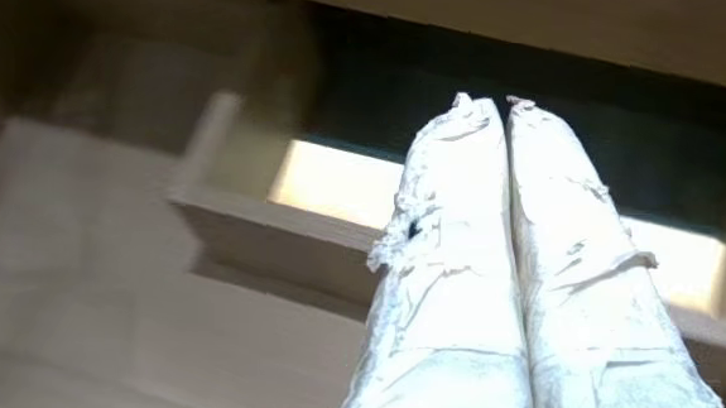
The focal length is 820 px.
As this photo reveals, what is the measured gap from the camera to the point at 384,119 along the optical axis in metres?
0.737

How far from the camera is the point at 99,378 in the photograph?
0.635 metres

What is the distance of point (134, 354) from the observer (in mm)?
639

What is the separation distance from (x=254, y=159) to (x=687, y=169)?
35.8cm

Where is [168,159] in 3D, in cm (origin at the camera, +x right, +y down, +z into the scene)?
(-16.0, -3.7, 70.4)

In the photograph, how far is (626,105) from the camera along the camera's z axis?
2.325 ft

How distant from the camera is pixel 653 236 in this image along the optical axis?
25.63 inches

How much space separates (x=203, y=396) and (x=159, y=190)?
177 millimetres

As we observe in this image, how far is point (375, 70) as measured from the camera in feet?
2.501

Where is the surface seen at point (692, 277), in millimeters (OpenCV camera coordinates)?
(257, 57, 623)

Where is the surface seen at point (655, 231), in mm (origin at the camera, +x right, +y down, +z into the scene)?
(239, 23, 653)

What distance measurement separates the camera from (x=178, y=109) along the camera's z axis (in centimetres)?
72.3

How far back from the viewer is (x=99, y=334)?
0.649 m

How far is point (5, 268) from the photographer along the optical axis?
2.251 feet

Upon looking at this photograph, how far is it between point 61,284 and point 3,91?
0.608ft

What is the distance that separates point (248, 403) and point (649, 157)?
382mm

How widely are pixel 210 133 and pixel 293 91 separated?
0.129 meters
